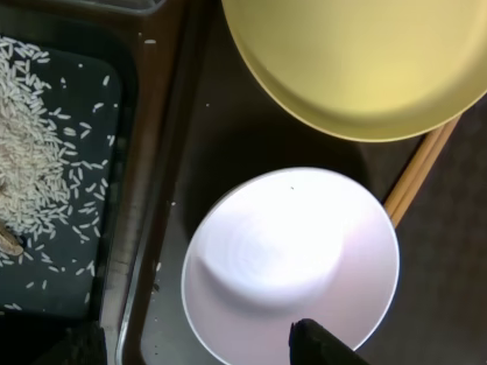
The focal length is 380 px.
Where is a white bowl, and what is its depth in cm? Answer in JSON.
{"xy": [291, 259], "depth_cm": 24.5}
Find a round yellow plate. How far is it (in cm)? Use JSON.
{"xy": [374, 64], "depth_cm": 22.5}
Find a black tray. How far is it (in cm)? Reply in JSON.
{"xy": [450, 345], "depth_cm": 27.9}
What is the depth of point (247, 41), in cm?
21.1
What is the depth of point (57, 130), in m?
0.21
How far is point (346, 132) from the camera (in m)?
0.22
